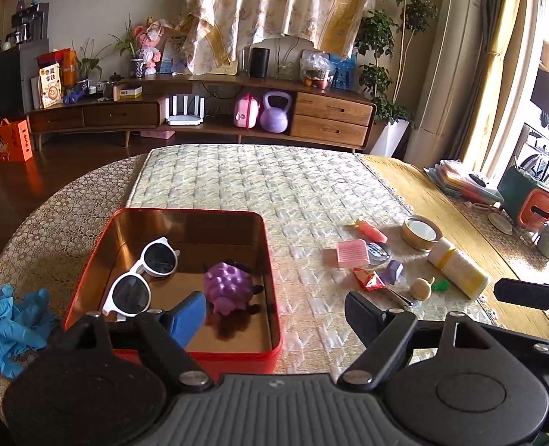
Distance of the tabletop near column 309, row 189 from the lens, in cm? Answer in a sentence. The range from the camera to the tabletop near column 309, row 189 is 51.6 centimetres.
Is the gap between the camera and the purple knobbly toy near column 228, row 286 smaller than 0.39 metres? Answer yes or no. yes
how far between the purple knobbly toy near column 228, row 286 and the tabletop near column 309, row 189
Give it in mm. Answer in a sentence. The straight-line distance between the purple knobbly toy near column 228, row 286 and the tabletop near column 309, row 189 is 313 millimetres.
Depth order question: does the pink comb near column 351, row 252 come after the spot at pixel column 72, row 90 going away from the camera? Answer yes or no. no
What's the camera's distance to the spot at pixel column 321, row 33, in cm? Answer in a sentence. Along the camera's viewing axis, the spot at pixel column 321, row 33 is 148.2 centimetres out.
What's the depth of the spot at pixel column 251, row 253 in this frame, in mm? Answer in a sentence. The camera is separated from the spot at pixel column 251, row 253 by 341 millimetres.
